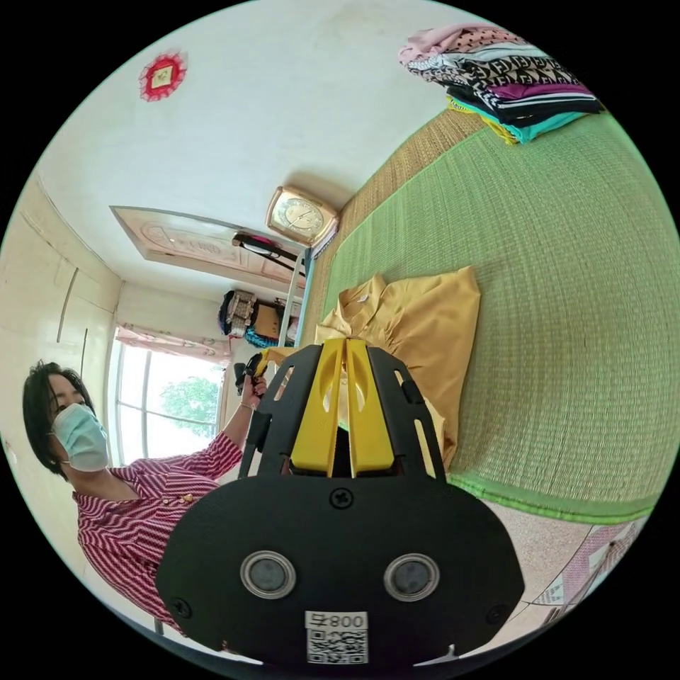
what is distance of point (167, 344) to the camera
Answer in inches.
100.9 in.
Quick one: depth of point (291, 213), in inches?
41.5 in.
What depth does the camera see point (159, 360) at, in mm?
2664 mm.
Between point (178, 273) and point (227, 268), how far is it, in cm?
81.3 cm.
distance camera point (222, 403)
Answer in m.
3.015 m.
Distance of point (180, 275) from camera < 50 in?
No.
